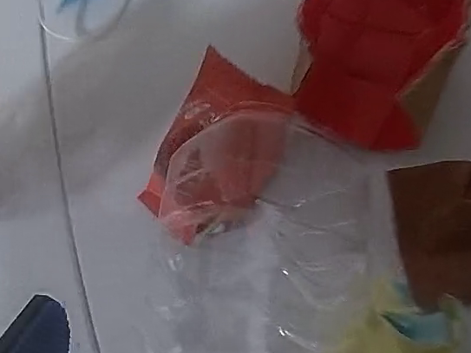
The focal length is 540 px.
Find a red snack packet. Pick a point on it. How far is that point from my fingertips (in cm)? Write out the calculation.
Where the fingertips would meet: at (290, 296), depth ≈ 12.9 cm
Red snack packet: at (232, 172), depth ≈ 19.7 cm
Ahead = object depth - fingertip depth = 19.7 - 12.9 = 6.8 cm
Right of the fingertips ≈ -2.1 cm
Down from the fingertips ≈ -2.8 cm
Straight-line distance = √(ahead² + right² + down²) = √(6.8² + (-2.1)² + (-2.8)²) = 7.6 cm
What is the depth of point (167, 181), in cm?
20.1
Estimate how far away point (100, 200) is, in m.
0.234
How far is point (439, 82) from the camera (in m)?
0.169
